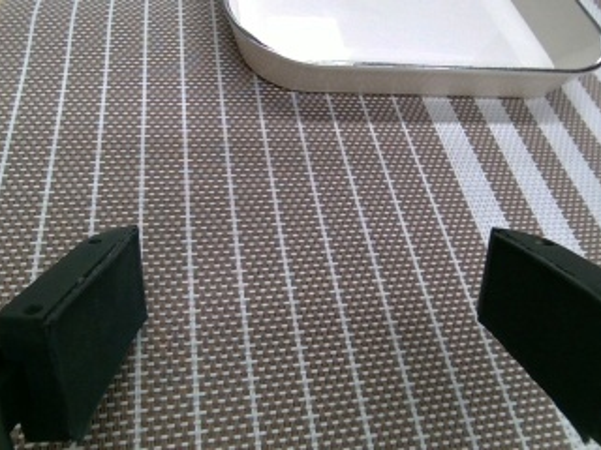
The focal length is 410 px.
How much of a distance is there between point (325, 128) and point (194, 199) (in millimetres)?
52

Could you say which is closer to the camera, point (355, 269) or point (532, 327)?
point (532, 327)

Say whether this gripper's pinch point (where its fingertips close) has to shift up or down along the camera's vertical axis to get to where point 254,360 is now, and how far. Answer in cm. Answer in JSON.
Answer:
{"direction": "down", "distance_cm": 2.5}

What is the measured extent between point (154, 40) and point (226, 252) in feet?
0.293

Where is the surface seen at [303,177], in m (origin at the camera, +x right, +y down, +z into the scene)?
(0.001, -0.015, 0.128)

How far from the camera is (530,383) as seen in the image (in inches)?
4.30

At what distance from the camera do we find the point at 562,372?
0.071 meters

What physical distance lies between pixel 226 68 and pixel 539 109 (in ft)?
0.409

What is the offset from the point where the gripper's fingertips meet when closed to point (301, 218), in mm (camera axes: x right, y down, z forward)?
(-3, -9, 6)

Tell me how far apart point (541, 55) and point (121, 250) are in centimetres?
19.6

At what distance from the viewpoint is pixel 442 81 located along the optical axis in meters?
0.148

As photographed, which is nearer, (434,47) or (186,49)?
(186,49)

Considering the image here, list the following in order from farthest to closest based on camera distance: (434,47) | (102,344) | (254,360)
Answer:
(434,47) > (254,360) > (102,344)

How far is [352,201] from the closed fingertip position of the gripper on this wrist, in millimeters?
24

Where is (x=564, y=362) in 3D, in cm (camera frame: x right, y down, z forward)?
(4.4, 2.3, 7.1)

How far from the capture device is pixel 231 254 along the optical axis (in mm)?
110

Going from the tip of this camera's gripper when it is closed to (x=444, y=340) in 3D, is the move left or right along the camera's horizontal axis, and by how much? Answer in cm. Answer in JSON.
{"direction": "right", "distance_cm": 3.5}

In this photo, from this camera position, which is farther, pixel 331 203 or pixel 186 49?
pixel 186 49

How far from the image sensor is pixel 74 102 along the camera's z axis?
0.125 metres

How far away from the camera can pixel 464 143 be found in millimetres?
149

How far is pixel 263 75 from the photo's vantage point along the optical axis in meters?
0.142

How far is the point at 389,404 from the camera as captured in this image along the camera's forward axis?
0.326 ft

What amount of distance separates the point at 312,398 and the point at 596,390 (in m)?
0.055

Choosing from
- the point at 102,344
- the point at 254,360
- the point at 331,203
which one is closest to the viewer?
the point at 102,344

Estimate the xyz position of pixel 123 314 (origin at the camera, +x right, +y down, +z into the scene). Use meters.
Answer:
(-0.034, 0.017, 0.076)

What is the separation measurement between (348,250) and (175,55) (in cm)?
9.4

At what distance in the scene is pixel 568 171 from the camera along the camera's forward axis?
15.3cm
